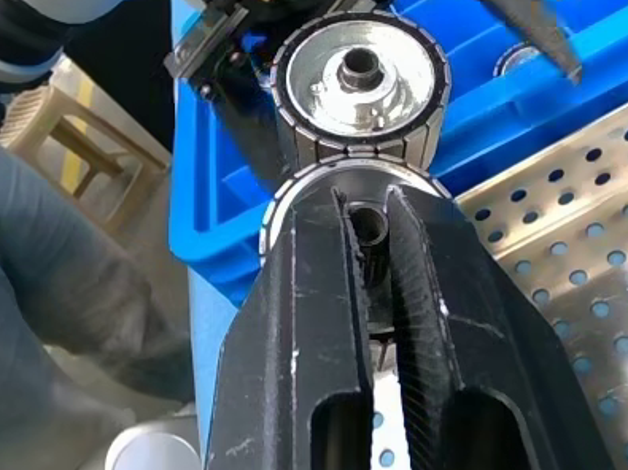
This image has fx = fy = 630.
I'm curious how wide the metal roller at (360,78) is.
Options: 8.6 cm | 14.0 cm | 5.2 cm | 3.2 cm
3.2 cm
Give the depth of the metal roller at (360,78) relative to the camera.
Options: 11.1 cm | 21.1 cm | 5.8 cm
11.1 cm
